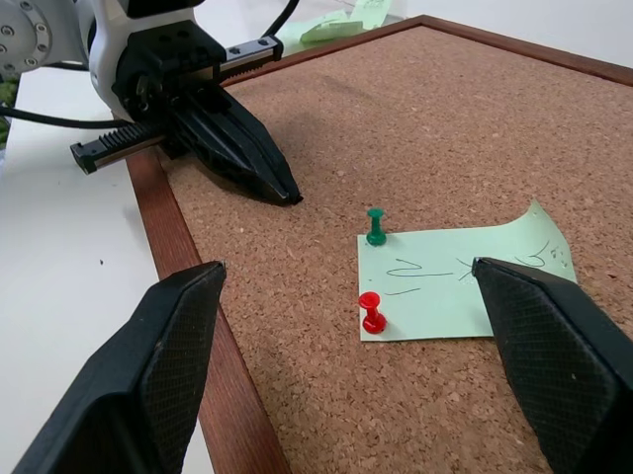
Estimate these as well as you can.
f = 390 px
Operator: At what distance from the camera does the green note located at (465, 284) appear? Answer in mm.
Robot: 137 mm
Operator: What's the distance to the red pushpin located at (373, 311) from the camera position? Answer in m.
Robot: 0.125 m
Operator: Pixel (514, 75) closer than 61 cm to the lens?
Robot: Yes
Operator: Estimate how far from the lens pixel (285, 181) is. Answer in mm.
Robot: 183 mm
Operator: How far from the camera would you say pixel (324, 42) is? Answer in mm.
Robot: 371 mm
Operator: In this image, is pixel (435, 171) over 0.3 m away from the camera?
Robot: No
